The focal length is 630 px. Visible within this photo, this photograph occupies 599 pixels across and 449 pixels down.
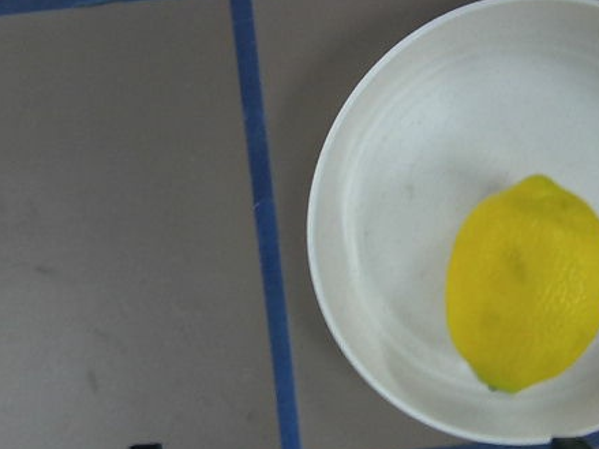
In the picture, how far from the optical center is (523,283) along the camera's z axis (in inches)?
9.59

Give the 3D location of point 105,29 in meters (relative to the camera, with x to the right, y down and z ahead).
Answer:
(-0.089, -0.090, 0.293)

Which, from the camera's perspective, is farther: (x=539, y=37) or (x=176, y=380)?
(x=176, y=380)

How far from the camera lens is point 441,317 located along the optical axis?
30.7 centimetres

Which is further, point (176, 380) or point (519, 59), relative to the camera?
point (176, 380)

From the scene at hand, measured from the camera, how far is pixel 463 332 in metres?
0.26

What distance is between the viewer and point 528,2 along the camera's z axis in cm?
27.0

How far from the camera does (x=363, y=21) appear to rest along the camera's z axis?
11.55 inches

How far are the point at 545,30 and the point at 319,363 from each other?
0.613 ft

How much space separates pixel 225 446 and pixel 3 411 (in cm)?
11.1

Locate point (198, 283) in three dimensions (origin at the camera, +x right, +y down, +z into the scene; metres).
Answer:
(-0.049, 0.028, 0.308)

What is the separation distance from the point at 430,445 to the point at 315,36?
0.685 ft

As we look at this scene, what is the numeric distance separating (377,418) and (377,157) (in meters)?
0.13

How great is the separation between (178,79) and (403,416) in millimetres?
198

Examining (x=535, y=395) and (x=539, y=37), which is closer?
(x=539, y=37)

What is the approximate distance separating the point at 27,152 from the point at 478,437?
0.25m

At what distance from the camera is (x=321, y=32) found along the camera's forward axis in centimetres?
29.4

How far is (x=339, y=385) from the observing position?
1.034 feet

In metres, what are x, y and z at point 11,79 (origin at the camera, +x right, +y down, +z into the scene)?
(-0.133, -0.067, 0.295)

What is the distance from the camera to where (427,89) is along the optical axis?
0.29 metres

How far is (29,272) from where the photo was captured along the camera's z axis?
0.31 meters
